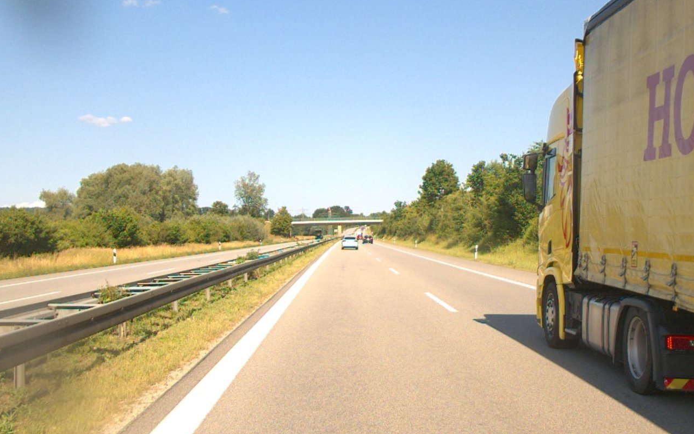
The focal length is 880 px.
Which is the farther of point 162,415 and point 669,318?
point 669,318

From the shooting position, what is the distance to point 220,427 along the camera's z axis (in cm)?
686

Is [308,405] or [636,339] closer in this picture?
[308,405]

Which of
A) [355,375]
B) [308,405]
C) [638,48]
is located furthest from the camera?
[355,375]

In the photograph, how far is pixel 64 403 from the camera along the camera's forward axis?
7.62m

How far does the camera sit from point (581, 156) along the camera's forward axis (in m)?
11.3

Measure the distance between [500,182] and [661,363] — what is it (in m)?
60.2

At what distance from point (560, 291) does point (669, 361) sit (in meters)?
4.25

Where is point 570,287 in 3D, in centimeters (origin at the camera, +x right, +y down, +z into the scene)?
(296, 90, 1156)

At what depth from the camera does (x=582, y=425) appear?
7.12m

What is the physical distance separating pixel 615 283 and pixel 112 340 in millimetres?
6553

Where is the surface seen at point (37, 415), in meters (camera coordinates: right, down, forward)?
(-2.51, 1.53, 7.15)

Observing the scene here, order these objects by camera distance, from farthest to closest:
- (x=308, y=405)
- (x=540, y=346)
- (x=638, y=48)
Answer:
(x=540, y=346), (x=638, y=48), (x=308, y=405)

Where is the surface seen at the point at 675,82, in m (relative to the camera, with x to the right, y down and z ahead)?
(2.98, -1.16, 7.93)

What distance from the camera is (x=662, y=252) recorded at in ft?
26.4

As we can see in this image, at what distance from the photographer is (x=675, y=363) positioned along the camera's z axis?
7804 mm

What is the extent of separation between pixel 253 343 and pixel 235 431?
17.7 ft

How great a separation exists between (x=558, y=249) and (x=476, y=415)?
5201 millimetres

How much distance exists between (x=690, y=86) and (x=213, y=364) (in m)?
5.89

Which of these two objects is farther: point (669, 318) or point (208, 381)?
point (208, 381)

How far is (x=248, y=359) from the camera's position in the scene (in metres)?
10.7

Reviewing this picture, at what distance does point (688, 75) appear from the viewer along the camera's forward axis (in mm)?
7601

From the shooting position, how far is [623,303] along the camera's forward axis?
31.3 feet
